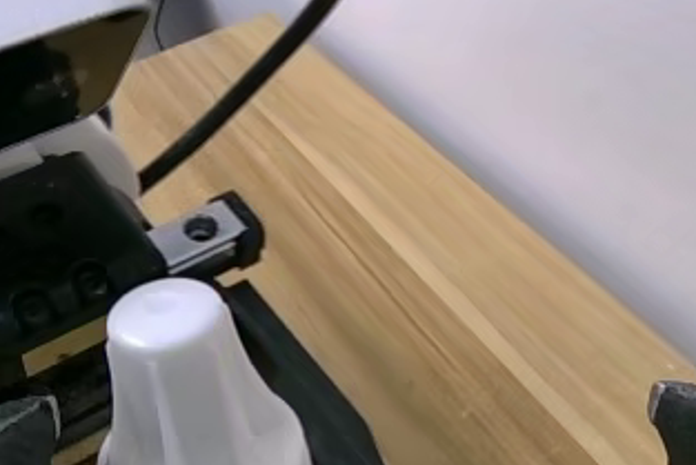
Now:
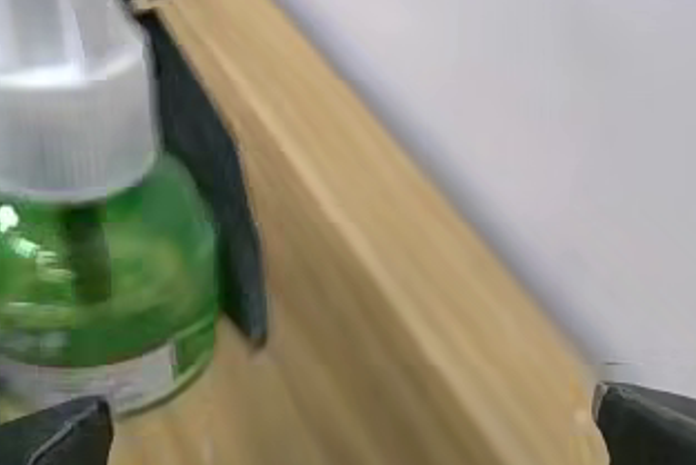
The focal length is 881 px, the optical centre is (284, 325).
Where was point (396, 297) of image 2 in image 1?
[540, 389]
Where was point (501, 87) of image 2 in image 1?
[623, 128]
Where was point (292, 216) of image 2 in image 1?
[401, 308]
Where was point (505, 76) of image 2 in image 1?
[628, 115]
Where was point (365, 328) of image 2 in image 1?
[511, 433]
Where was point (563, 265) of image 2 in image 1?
out of view
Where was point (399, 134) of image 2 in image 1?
[500, 192]
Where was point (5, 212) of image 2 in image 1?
moved
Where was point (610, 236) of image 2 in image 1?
out of view
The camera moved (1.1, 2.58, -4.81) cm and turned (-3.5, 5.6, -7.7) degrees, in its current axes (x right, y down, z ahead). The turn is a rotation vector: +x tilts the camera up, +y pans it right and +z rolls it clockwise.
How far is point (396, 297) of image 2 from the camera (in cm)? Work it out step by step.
In image 1: (540, 389)
Lens distortion: small
Without the rotation = (540, 389) rotated by (3.5, -5.6, 7.7) degrees = (441, 361)
Parallax in y = 361 - 297 = 64 px
Pixels from centre = 361 - 325 = 36 px
Depth = (focal length * move down - pixels from centre * move ahead) / parallax = (881 * 2.58 - 36 * (-4.81)) / 64 = (2272.98 - (-173.16)) / 64 = 2446.14 / 64 = 38.2 cm
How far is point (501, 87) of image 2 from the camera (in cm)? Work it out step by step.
In image 1: (623, 128)
Lens distortion: small
Without the rotation = (623, 128) rotated by (3.5, -5.6, 7.7) degrees = (558, 119)
Parallax in x = 558 - 501 = 57 px
Pixels from centre = 558 - 284 = 274 px
Depth = (focal length * move right - pixels from centre * move ahead) / parallax = (881 * 1.1 - 274 * (-4.81)) / 57 = (969.1 - (-1317.94)) / 57 = 2287.04 / 57 = 40.1 cm
